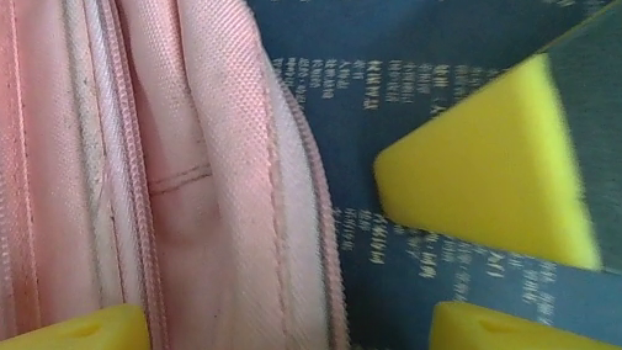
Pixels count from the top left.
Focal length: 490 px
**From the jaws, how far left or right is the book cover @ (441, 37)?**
Maybe 1.2 inches to the right.

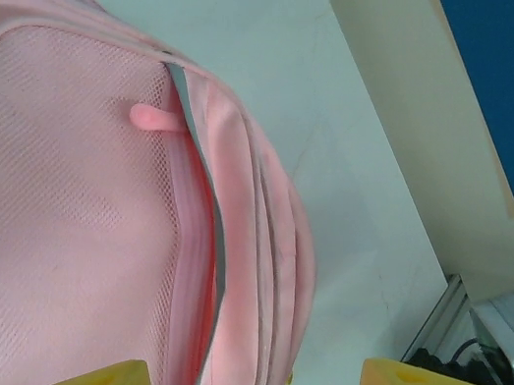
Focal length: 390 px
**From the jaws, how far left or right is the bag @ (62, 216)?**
Maybe 3.5 inches to the left.

